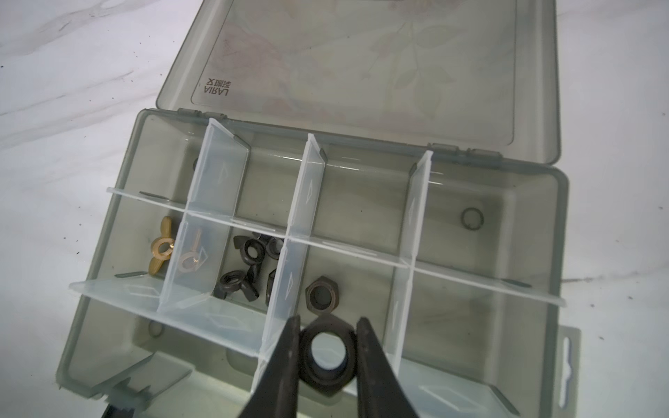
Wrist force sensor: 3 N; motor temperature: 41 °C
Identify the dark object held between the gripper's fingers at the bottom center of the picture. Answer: It is a dark hex nut.
Determine the additional camera distance of the point at (x=179, y=186) over the point at (x=410, y=122). Use centimeters. Answer: 3.5 cm
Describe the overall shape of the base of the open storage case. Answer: rectangular
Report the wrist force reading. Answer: 3 N
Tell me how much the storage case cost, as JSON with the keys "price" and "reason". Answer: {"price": null, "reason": "can't tell the price from the photo"}
Which of the point at (x=307, y=375) and the lone matching nut @ (x=323, y=295) is the camera farther from? Answer: the lone matching nut @ (x=323, y=295)
Would you say the point at (x=98, y=115) is behind the point at (x=425, y=48), depth-wise, from the camera's view? Answer yes or no. Answer: yes
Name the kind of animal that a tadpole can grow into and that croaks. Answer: A tadpole can grow into a frog.
How far is the point at (x=342, y=200) from where the picture was taken (centimeters)? Answer: 19.4 cm
